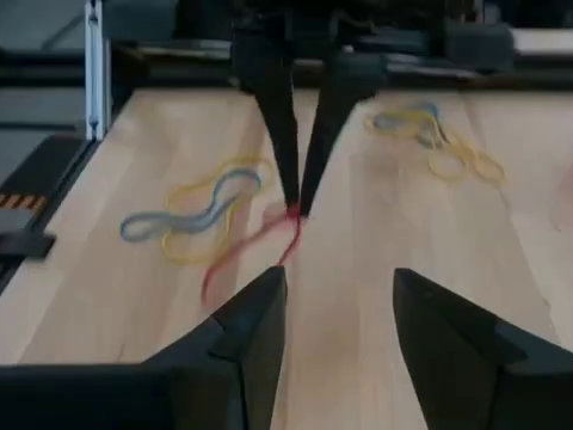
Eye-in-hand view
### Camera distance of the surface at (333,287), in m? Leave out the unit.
0.300

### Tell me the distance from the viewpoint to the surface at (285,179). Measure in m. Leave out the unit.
0.195

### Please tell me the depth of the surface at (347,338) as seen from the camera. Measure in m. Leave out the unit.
0.271

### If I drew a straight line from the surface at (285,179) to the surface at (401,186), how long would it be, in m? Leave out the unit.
0.211

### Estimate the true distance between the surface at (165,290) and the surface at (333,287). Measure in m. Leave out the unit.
0.131

